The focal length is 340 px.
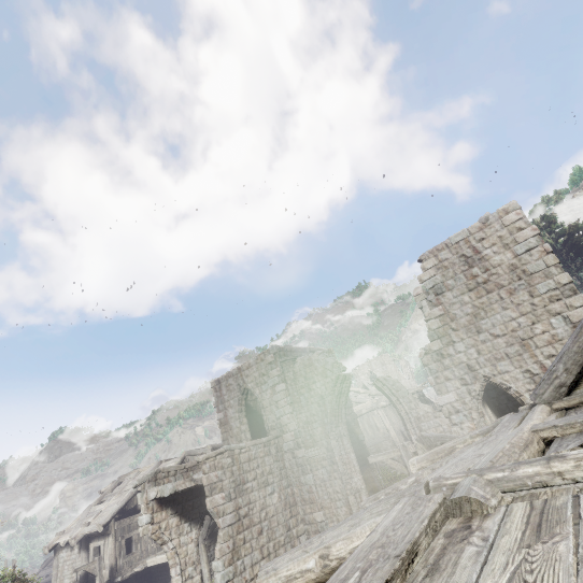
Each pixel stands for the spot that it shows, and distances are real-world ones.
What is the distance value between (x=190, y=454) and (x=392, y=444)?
15443 mm

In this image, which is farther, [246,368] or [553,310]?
[246,368]

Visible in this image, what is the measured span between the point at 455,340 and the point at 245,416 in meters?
12.5

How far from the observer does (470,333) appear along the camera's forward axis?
13.5 meters

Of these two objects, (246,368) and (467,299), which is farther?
(246,368)

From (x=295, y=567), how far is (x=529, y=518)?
8.74 ft

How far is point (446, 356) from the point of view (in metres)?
13.9

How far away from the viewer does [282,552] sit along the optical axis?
14740 mm

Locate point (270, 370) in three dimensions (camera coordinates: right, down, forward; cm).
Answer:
(-116, 447, 1912)

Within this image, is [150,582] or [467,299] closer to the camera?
[467,299]

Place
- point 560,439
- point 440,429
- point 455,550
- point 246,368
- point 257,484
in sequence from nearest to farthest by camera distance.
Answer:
point 455,550, point 560,439, point 440,429, point 257,484, point 246,368

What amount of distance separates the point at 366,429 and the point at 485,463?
88.4ft

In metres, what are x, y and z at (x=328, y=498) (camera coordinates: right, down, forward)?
(1.76, 9.85, 16.00)

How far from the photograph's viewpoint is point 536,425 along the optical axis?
4241 millimetres

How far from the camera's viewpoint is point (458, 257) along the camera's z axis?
14.3 m

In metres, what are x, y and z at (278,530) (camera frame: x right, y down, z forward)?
(-0.60, 10.75, 15.11)

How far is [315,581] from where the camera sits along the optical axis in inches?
137

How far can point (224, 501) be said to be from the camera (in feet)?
45.3

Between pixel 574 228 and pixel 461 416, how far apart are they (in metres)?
48.5

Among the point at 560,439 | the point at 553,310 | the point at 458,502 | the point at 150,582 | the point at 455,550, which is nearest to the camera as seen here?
the point at 455,550

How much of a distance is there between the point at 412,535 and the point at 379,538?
244 mm

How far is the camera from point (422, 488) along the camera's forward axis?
2.96 m

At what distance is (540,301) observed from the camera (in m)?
12.3
